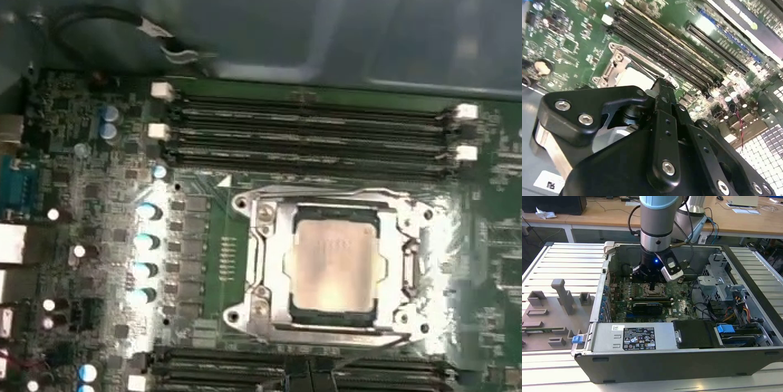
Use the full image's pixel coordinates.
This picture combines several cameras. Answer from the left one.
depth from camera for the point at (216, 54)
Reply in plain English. Its depth is about 21.2 cm.
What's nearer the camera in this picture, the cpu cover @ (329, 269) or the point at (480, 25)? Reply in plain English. It looks like the point at (480, 25) is nearer.
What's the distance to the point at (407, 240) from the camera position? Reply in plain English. Somewhere near 21.5 cm.
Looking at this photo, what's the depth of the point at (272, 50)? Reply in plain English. It's about 20.3 cm away.
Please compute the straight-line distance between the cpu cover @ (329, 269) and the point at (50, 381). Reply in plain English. 14.3 cm
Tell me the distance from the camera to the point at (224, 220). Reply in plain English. 22.1 cm.
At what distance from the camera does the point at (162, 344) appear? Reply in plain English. Roughly 21.4 cm from the viewpoint.
